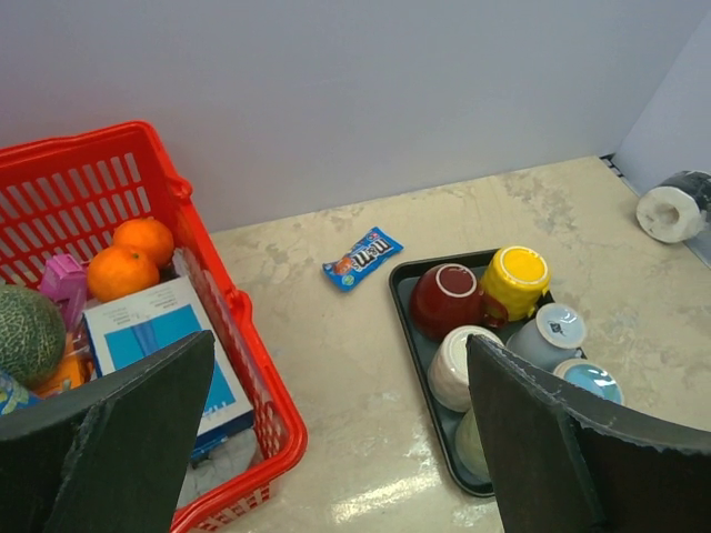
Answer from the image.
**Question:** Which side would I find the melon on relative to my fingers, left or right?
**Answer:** Left.

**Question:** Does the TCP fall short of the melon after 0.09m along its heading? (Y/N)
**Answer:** Y.

